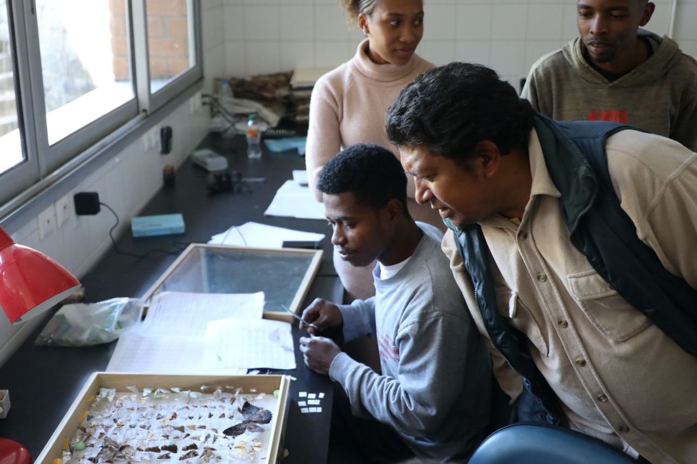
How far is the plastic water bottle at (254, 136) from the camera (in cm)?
327.1
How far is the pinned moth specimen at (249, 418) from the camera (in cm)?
129.4
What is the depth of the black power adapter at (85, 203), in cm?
198.7
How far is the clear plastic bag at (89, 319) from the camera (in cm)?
165.4
